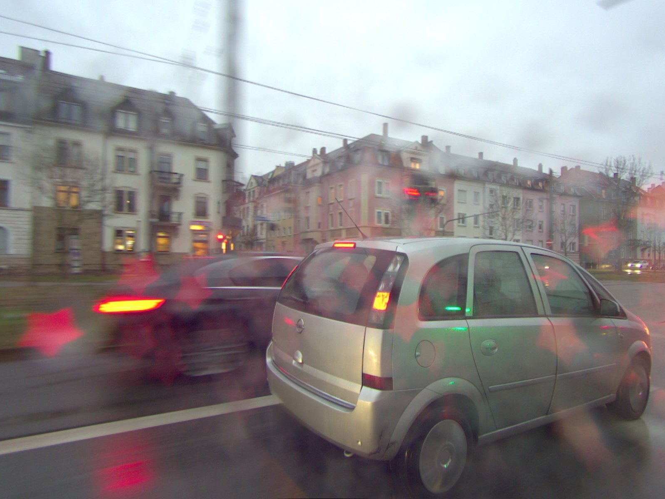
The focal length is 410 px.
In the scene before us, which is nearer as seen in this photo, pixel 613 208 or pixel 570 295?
pixel 570 295

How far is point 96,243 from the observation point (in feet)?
113

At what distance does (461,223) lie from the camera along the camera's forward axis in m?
57.5

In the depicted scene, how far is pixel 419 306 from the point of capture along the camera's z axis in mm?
2355

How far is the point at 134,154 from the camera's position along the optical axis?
119 ft

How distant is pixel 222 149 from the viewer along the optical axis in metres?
7.72

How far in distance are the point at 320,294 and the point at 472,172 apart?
2436 inches

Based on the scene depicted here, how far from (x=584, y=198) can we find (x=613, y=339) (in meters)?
85.9

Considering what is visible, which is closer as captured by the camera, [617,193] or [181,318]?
[181,318]

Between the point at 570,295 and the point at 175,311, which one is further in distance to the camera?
the point at 175,311

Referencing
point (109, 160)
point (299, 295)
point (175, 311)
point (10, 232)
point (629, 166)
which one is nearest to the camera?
point (299, 295)

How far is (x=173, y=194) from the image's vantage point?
3785cm

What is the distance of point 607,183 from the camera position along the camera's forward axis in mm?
38725

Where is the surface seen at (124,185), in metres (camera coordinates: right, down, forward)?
(-18.29, -5.44, 35.80)

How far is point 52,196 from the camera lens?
27.2 meters

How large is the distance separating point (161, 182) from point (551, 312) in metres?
37.7

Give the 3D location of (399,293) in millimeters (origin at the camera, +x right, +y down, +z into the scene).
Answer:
(396, 250, 2443)

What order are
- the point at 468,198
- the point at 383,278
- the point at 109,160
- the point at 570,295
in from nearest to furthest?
1. the point at 383,278
2. the point at 570,295
3. the point at 109,160
4. the point at 468,198

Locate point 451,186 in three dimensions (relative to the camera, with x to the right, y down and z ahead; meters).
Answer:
(16.43, -8.29, 56.59)

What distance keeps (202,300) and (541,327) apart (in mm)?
3415

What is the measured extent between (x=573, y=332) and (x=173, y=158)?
39407 millimetres

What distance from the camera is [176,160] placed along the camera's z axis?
3803cm

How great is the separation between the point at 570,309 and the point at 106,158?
39.2 meters
